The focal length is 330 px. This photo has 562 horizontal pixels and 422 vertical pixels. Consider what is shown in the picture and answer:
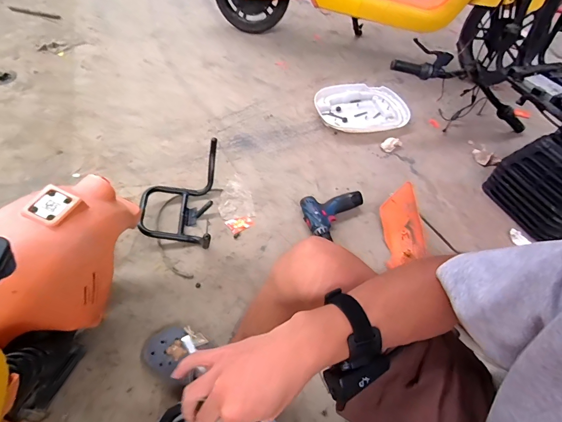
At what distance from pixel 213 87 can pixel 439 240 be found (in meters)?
0.986

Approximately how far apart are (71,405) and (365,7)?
5.042 ft

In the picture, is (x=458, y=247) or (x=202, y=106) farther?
(x=202, y=106)

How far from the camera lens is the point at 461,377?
370 mm

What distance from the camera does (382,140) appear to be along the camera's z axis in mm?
1189

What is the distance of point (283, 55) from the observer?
1460 mm

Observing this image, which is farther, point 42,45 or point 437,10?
point 42,45

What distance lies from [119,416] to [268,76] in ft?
4.066

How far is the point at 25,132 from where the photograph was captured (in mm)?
1082

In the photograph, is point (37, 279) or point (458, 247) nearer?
point (37, 279)

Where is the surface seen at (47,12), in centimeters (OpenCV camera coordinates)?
(-112.1, -95.3, 157.4)

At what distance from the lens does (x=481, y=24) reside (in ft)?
4.376

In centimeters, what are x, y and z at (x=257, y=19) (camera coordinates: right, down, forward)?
(-10.8, -89.0, 152.1)

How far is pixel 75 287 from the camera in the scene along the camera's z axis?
1.579 feet

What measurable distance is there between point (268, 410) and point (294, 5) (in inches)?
77.79

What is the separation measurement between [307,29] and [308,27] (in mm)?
18

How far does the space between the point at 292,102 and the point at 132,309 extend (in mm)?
917

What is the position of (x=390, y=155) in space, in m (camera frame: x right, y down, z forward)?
(0.375, -0.192, 1.124)

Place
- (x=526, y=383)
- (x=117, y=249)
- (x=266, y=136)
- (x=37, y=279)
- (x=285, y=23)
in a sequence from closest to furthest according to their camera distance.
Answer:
(x=526, y=383) → (x=37, y=279) → (x=117, y=249) → (x=266, y=136) → (x=285, y=23)

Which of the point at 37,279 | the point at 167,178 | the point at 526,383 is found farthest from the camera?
the point at 167,178

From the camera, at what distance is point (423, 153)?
44.92 inches

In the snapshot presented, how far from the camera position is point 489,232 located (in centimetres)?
96.0

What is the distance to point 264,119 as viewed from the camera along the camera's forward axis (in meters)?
1.201
